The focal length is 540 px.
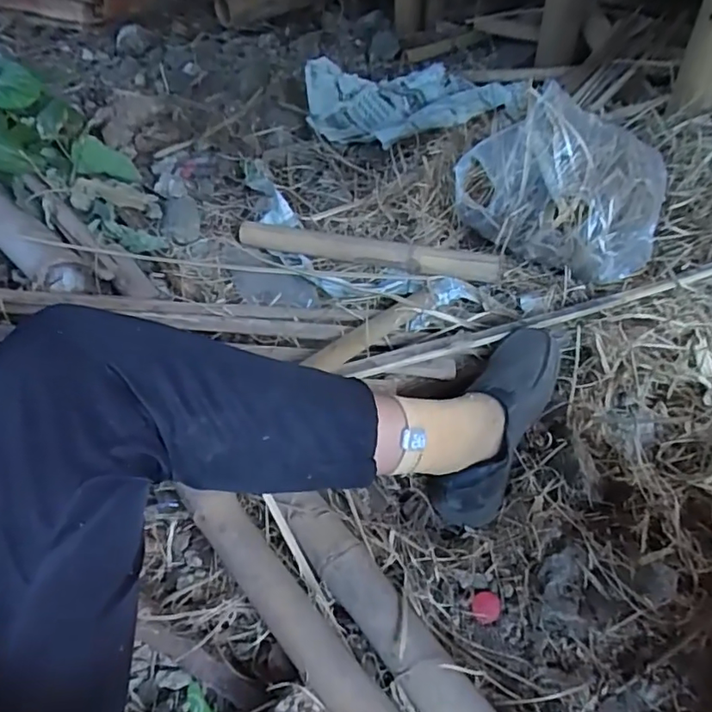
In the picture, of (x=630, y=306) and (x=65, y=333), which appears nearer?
(x=65, y=333)

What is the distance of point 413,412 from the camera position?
0.57m

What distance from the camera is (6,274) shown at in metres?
0.85

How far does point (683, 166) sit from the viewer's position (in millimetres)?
914

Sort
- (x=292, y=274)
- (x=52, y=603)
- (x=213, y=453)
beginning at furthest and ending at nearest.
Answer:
1. (x=292, y=274)
2. (x=213, y=453)
3. (x=52, y=603)

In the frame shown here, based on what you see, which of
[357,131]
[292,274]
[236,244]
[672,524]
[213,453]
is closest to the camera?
[213,453]

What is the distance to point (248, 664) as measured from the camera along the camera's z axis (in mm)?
535

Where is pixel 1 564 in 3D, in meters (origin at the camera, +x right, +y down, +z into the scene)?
(-0.204, 0.120, 0.313)

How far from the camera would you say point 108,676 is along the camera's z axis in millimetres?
336

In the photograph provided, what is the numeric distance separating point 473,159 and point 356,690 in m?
0.72

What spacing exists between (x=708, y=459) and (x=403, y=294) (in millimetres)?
454

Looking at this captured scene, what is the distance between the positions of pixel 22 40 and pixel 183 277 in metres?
1.39

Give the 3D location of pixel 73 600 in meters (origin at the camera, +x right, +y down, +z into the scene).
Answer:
(-0.171, 0.148, 0.328)

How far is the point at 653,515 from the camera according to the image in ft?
1.99

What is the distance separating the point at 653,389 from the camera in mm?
697

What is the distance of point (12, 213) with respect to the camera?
874 millimetres

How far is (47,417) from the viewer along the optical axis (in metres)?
0.36

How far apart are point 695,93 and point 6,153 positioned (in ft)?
3.98

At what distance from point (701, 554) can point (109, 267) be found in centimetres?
83.9

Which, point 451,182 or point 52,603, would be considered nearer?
point 52,603

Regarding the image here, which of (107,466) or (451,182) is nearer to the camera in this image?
(107,466)

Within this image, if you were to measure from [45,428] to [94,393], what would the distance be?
0.04m

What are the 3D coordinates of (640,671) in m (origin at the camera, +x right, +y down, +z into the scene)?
(0.274, 0.304, 0.523)
